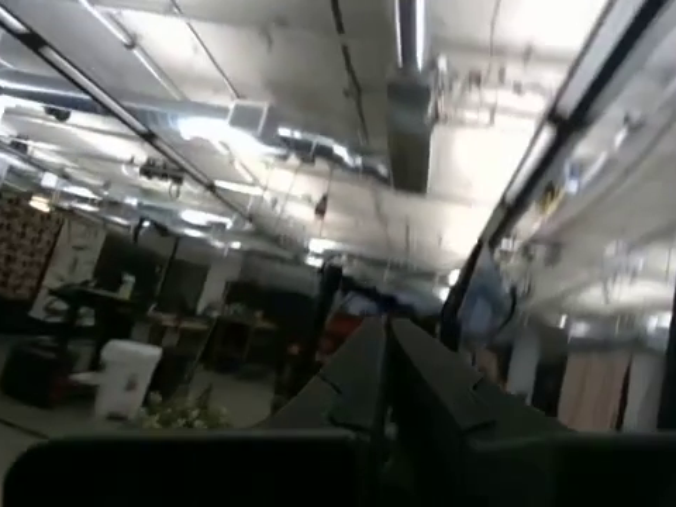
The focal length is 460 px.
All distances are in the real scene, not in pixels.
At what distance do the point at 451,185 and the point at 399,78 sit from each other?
1469 millimetres

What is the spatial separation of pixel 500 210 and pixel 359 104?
178.3cm

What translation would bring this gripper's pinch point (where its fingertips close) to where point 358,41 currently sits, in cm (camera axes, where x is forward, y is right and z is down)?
(294.2, 12.7, -143.7)

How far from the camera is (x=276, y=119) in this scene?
4169 mm

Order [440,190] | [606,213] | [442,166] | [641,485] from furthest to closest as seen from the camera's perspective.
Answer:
[440,190] > [442,166] > [606,213] > [641,485]

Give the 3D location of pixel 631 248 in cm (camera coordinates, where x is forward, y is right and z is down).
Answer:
(385.7, 253.3, -4.3)

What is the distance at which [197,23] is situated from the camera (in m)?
3.25

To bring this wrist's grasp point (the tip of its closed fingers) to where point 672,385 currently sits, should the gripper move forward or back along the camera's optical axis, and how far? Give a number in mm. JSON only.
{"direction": "forward", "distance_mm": 526}

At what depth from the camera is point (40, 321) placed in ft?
16.54

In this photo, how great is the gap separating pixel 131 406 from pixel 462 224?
12.046 ft

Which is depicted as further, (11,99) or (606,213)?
(11,99)

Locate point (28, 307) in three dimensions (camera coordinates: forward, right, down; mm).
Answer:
(5001, -3376, 593)

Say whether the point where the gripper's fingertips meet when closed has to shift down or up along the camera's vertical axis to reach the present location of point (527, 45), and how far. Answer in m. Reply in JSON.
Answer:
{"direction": "up", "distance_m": 1.297}

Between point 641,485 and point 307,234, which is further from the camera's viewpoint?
point 307,234

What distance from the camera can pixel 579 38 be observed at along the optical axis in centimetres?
263.9

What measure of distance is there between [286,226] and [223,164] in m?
0.98

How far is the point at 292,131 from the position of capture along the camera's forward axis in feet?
14.02

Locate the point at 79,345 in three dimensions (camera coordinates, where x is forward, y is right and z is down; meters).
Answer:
(4.494, -2.538, 0.907)

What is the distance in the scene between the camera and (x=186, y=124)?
443.6 centimetres

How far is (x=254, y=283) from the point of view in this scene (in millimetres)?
5317

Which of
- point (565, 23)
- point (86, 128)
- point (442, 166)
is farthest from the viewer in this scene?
point (86, 128)

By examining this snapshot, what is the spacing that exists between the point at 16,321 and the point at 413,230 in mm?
4396

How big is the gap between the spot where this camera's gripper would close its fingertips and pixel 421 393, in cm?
3.5

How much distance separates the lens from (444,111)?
137.88 inches

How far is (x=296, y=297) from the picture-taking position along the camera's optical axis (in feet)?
17.63

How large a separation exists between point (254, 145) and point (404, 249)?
194.9 centimetres
